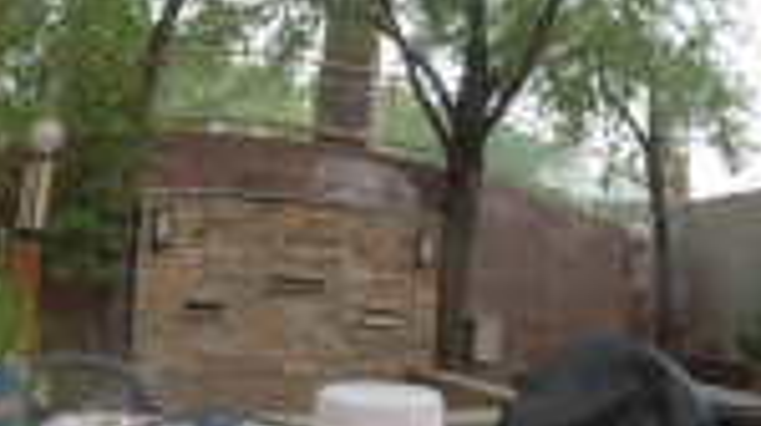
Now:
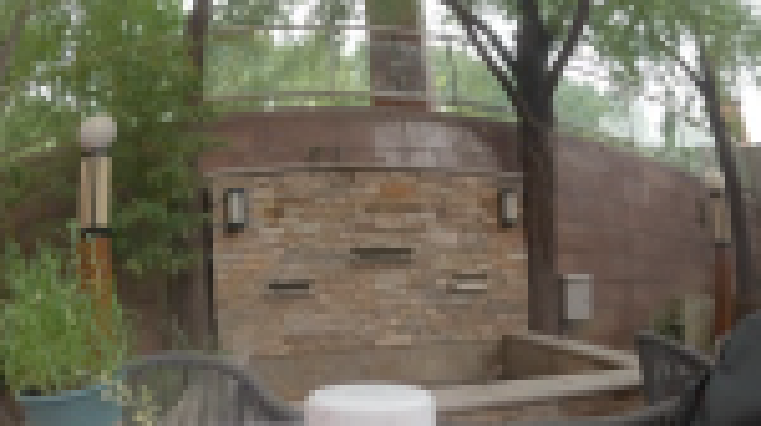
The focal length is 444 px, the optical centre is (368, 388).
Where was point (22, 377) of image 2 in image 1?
out of view
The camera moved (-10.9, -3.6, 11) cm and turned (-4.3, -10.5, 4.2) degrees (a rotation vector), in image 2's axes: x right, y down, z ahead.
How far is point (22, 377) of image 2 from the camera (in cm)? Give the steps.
Same point in image 1: out of view, so can't triangulate
Estimated depth ≈ 40.1 cm
